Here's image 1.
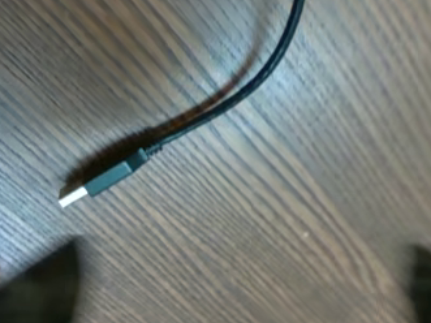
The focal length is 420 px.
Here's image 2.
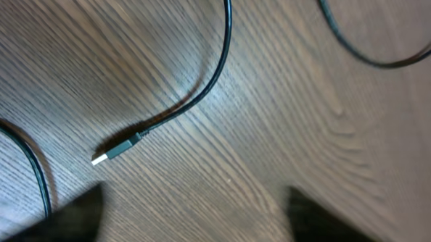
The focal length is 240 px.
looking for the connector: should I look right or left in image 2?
Left.
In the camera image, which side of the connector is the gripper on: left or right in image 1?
Right.
